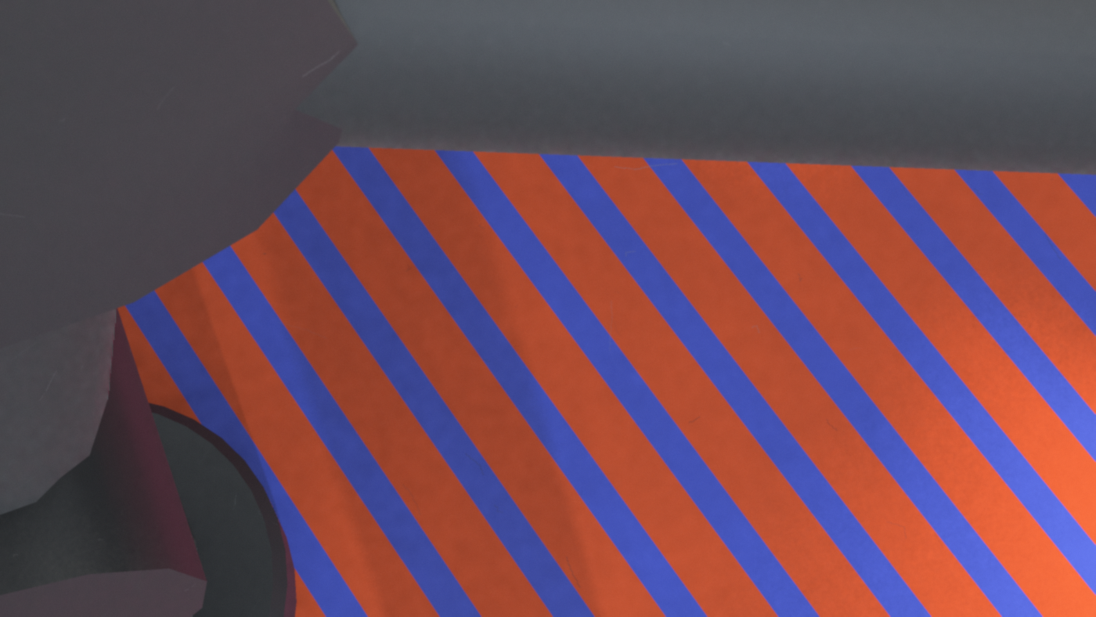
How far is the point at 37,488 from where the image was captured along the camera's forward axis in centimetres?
34.3

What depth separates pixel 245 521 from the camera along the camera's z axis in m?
0.543

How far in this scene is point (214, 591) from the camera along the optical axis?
53.4cm

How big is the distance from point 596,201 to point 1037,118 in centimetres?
40.3

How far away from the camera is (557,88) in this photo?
0.211m

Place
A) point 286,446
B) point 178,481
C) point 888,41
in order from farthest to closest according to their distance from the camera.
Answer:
point 286,446
point 178,481
point 888,41

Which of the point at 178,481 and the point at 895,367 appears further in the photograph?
the point at 895,367

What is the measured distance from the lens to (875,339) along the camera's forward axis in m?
0.609

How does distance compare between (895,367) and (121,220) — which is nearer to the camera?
(121,220)

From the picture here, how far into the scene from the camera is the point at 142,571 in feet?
1.176

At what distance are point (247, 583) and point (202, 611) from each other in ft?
0.053

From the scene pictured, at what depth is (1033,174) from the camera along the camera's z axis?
2.083 ft

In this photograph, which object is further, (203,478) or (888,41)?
(203,478)

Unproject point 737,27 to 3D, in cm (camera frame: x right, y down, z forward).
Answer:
(2.3, -3.4, 20.6)

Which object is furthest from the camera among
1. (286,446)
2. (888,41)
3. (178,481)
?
(286,446)

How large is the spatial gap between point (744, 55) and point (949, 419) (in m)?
0.413

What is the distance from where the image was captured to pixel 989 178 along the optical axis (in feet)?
2.080

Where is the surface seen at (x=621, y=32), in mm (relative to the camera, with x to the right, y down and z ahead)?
(9, -33, 204)

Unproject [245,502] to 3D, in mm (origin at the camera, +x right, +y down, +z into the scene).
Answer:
(-96, 62, 545)

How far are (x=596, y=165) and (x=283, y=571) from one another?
7.58 inches

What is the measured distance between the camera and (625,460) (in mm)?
590

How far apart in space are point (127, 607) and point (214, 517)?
0.164 m

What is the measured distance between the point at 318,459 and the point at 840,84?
1.303 ft
